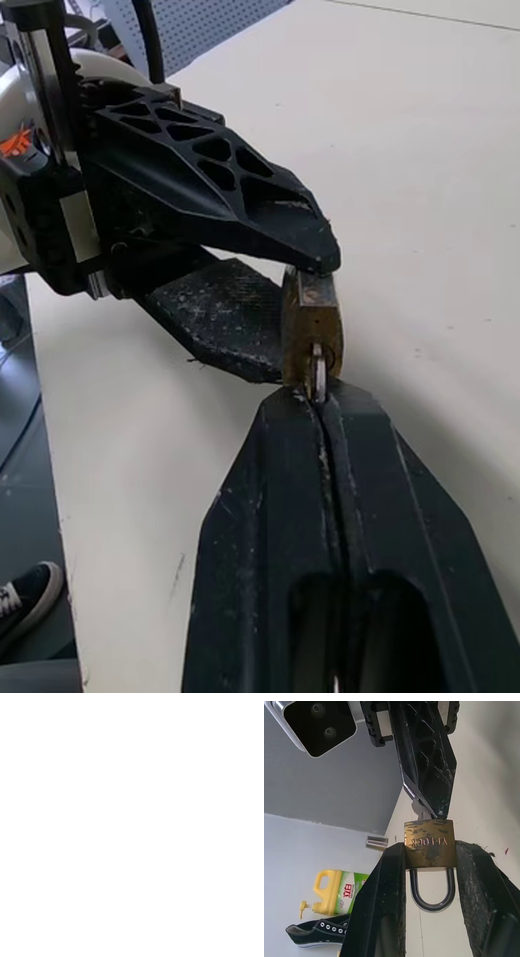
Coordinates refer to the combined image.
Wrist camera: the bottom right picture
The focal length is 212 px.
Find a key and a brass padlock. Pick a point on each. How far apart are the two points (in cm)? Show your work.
Key: pixel (421, 811), depth ≈ 11.3 cm
Brass padlock: pixel (429, 842), depth ≈ 9.6 cm
Difference across the image ≈ 1.6 cm
Depth difference = 11.3 - 9.6 = 1.7 cm
Total distance = √(difference across the image² + depth difference²) = √(1.6² + 1.7²) = 2.3 cm
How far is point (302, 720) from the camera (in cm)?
12.5
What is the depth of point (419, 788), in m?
0.10
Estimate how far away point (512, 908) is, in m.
0.06
